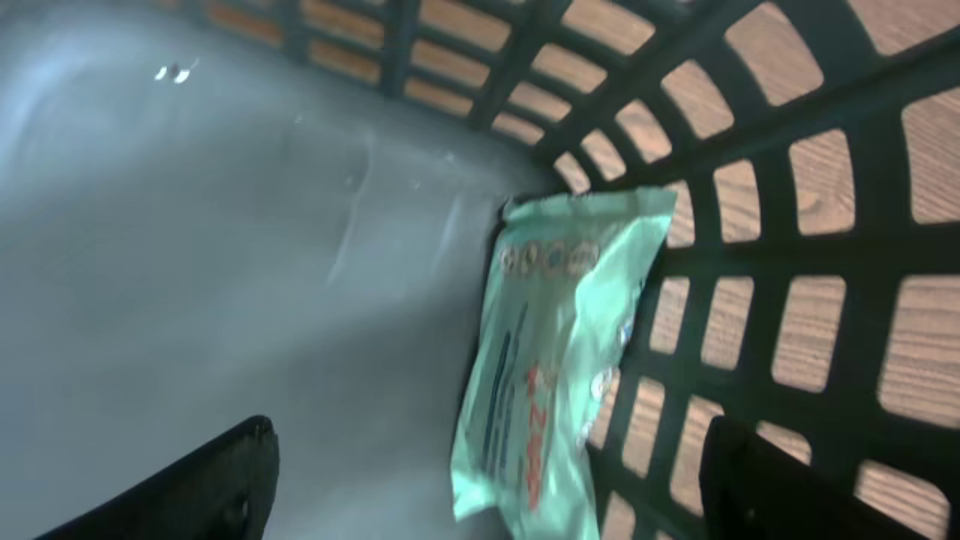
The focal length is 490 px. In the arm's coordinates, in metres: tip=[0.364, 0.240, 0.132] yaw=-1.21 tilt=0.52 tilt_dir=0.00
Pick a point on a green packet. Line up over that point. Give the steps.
Green packet: pixel (578, 242)
Where the gripper would land: (425, 357)
Error right in the image ~ 0.042 m
Error up in the image ~ 0.044 m
Image right, in the arm's axes = (cos(yaw), sin(yaw)) = (cos(-1.21), sin(-1.21)) = (0.353, -0.936)
Image up, in the arm's axes = (-sin(yaw), cos(yaw)) = (0.936, 0.353)
Move = error right * image right + error up * image up = 0.042 * (0.353, -0.936) + 0.044 * (0.936, 0.353) = (0.056, -0.024) m
Target = tip + move = (0.364, 0.240) + (0.056, -0.024) = (0.420, 0.216) m
Distance to move = sqrt(0.056**2 + (-0.024)**2) = 0.061 m
Lined up before moving (within 0.02 m)? 0.061 >= 0.02, so no
